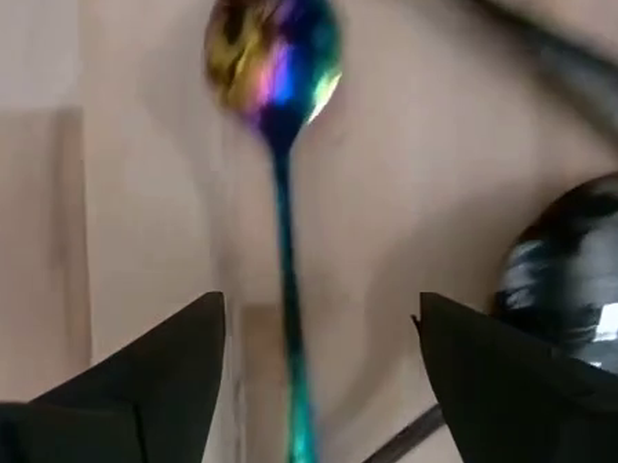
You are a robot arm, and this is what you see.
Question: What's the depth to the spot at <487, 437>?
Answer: 78 millimetres

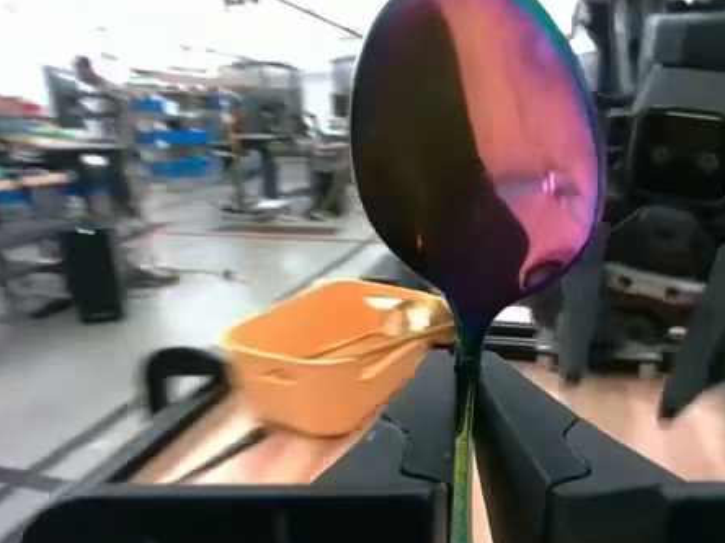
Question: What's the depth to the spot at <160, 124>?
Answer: 5588 millimetres

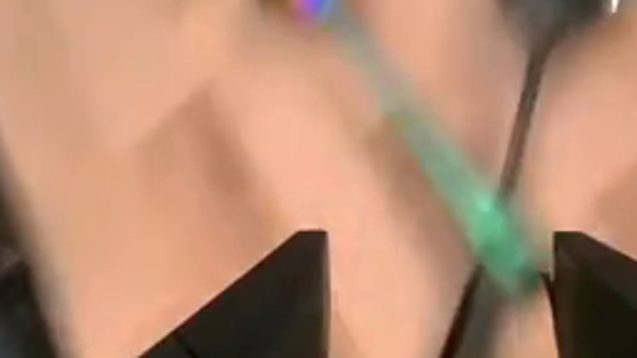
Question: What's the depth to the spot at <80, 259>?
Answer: 325 millimetres

